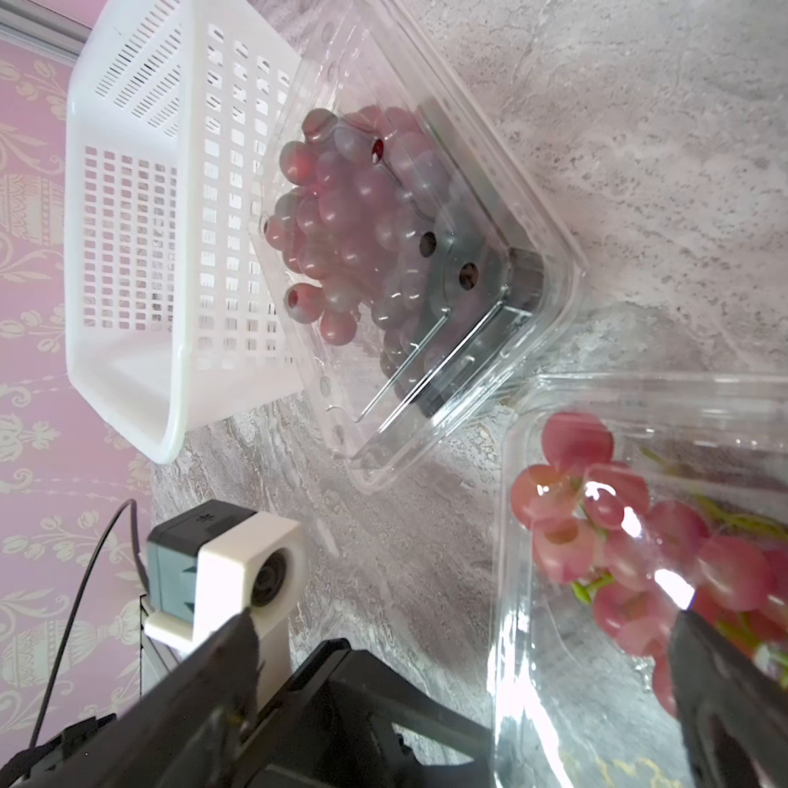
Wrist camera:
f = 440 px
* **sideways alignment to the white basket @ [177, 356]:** left: 13.9 centimeters
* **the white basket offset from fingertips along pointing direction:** 13.7 centimeters
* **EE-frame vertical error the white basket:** up: 0.3 centimeters
